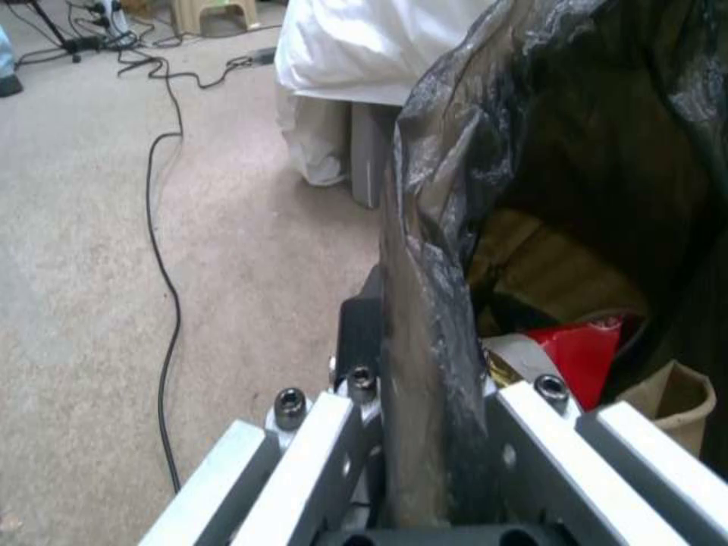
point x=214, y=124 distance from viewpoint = 102.2 centimeters
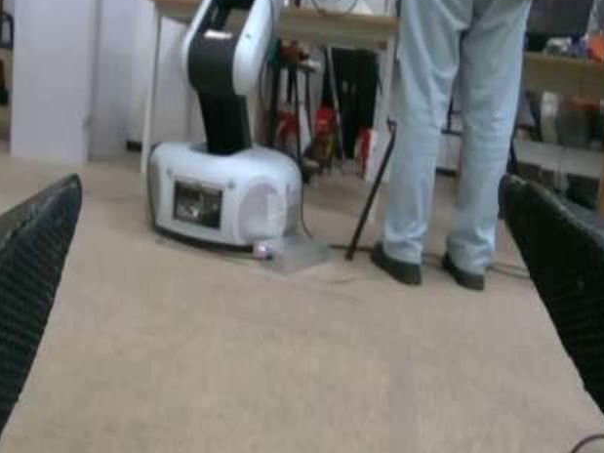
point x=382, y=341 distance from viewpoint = 107.7 centimeters
